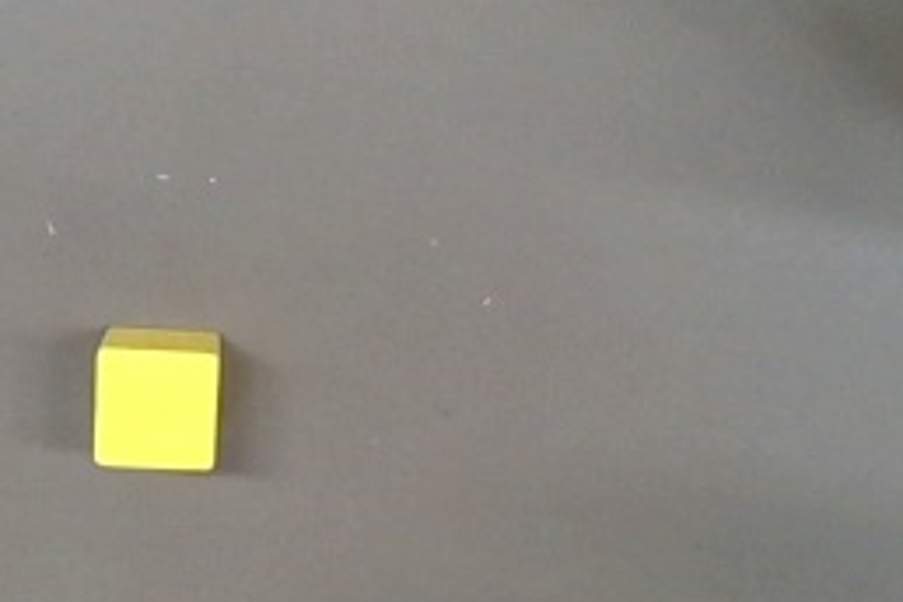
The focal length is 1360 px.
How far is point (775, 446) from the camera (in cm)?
60.0
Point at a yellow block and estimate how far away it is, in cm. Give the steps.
Position in the image: (155, 397)
Endpoints: (155, 469), (161, 329)
Span in pixels = sqrt((161 - 155)^2 + (469 - 329)^2) = 140 px
Actual span: about 5.9 cm
Distance = focal length * actual span / span in pixels = 1360 * 5.9 / 140 = 57.3 cm
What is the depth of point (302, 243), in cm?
59.2
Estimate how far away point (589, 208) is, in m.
0.588
